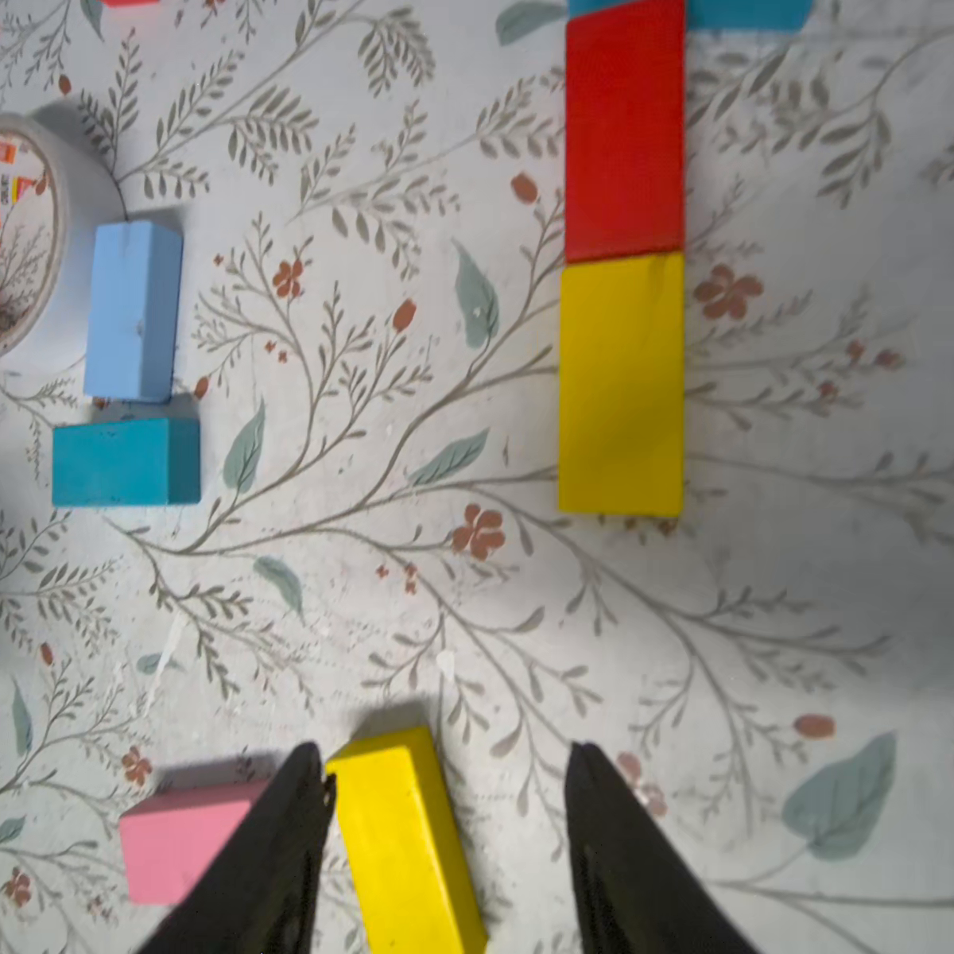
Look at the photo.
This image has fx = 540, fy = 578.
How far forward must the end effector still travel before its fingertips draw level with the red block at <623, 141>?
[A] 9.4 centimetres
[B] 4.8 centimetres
A

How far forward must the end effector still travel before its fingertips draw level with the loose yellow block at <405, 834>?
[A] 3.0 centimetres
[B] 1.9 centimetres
A

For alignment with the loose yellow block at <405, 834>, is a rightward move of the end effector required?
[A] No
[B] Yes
A

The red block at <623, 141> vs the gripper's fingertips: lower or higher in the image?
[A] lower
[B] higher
B

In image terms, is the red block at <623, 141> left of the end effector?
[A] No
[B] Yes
A

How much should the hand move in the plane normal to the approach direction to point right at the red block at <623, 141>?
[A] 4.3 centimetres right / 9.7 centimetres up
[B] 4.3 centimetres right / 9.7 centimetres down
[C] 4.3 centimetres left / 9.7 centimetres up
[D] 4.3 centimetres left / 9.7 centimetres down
A

